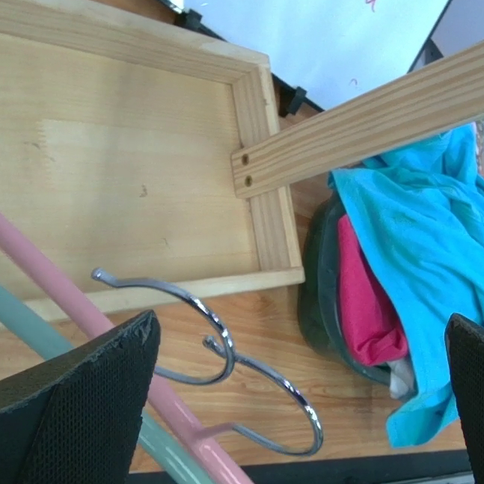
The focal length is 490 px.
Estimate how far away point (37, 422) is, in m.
0.080
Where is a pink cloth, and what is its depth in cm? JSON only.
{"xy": [372, 328], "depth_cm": 47.0}
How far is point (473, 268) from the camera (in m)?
0.474
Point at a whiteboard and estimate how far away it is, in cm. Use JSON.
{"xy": [339, 36], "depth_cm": 55.5}
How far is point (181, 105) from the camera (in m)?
0.467
